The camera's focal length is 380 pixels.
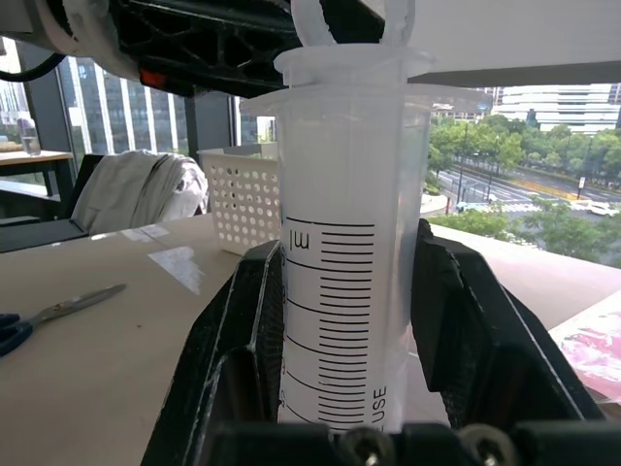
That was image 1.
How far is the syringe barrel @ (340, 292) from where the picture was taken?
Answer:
roughly 0.089 m
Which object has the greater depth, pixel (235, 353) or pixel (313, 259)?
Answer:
pixel (313, 259)
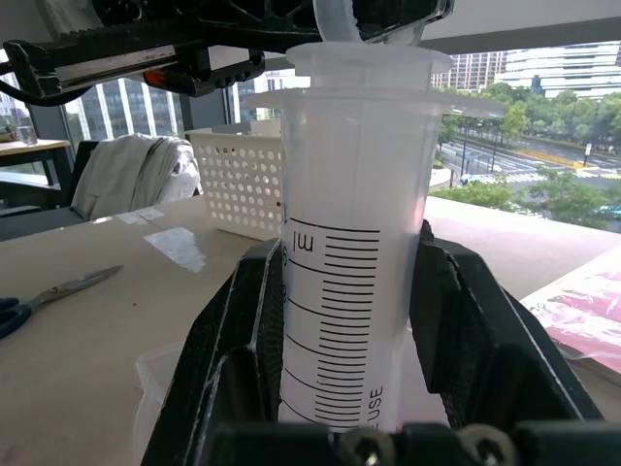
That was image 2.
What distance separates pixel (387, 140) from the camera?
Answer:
roughly 0.078 m
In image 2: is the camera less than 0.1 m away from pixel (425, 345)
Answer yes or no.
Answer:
yes
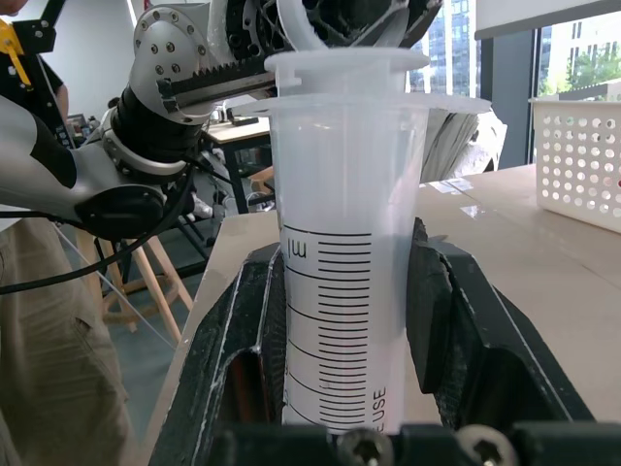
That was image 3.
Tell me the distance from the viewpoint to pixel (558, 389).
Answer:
roughly 0.056 m
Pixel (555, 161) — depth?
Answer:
roughly 0.411 m
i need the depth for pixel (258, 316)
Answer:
roughly 0.067 m
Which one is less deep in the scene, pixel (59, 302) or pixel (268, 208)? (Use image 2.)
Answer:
pixel (59, 302)
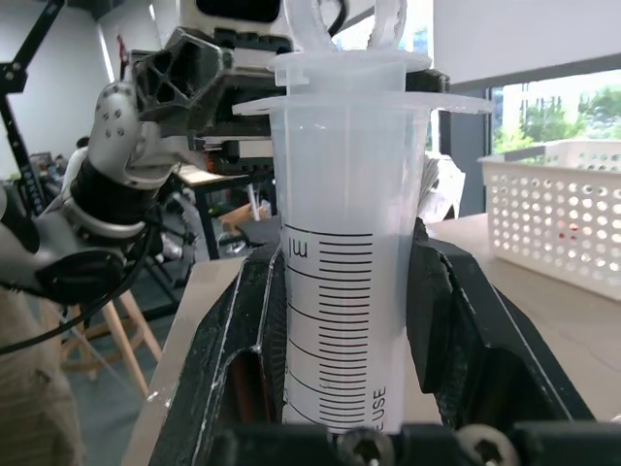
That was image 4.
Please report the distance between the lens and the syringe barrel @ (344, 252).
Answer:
roughly 0.080 m
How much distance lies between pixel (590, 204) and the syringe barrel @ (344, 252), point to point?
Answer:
roughly 0.380 m
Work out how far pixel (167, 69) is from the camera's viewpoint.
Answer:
roughly 0.124 m
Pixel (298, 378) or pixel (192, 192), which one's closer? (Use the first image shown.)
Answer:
pixel (298, 378)
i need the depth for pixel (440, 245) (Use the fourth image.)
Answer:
roughly 0.083 m
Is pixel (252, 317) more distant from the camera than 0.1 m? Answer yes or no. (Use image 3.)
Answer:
no
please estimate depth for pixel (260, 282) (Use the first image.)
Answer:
roughly 0.077 m
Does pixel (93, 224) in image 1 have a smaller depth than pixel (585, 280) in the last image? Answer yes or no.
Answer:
no
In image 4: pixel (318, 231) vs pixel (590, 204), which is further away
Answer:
pixel (590, 204)
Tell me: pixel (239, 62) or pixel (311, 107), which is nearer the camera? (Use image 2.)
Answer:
pixel (311, 107)
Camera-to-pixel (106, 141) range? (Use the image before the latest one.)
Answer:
roughly 0.274 m
